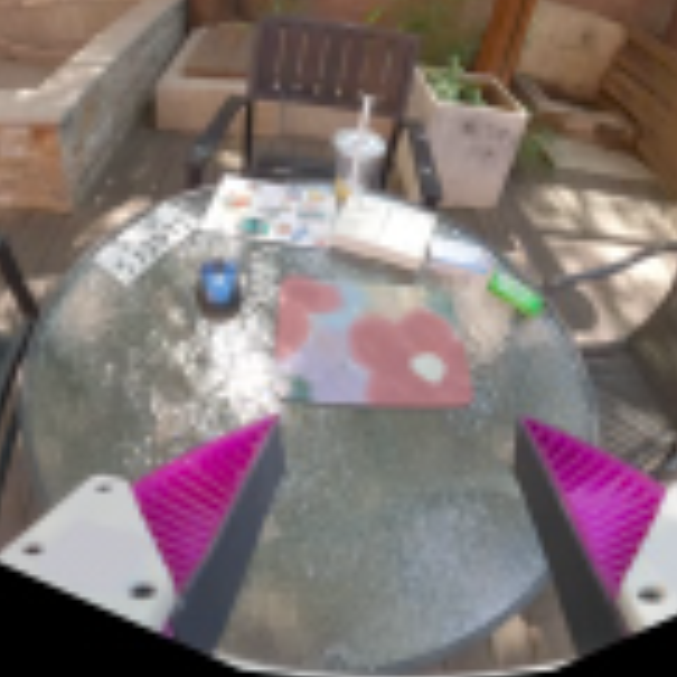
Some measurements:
Where along the depth axis is the white planter at column 472, row 137, counting from the camera? Answer in metres. Answer: 1.83 m.
Depth reading at the white cup at column 360, row 165? Answer in metres. Answer: 0.78 m.
Along the viewing direction, how far away is point column 232, row 310? Answer in metres. Answer: 0.66 m.
